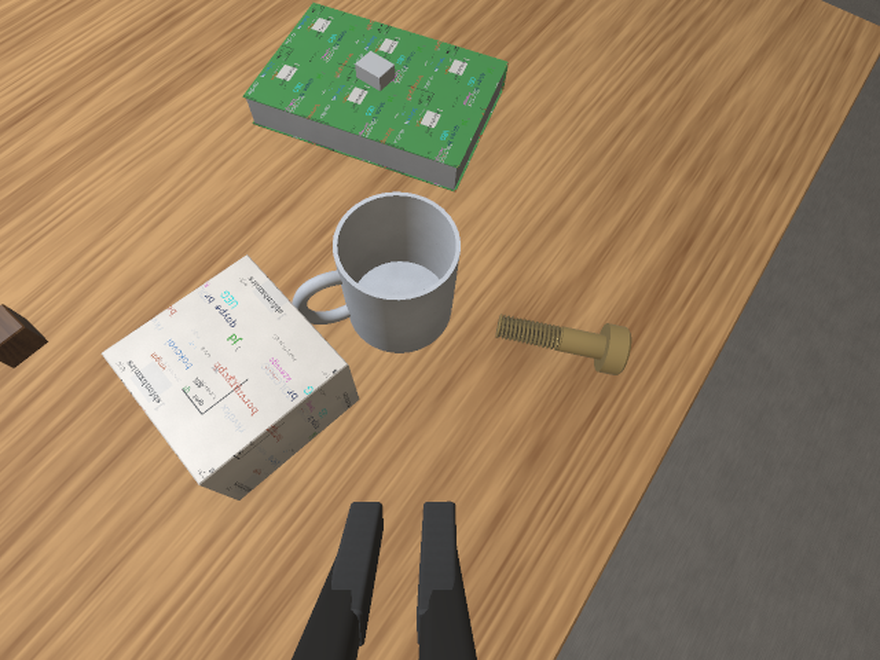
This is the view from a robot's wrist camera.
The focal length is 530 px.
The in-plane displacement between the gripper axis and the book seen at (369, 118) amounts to 5.9 cm to the left and 11.2 cm up.
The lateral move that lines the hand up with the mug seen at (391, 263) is 3.6 cm to the left.
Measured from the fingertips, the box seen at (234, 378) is 23.5 cm away.
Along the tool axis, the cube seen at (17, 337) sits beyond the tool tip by 25.8 cm.
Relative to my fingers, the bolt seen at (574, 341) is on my right.
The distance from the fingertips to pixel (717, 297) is 41.6 cm.
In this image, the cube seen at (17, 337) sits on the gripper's left.
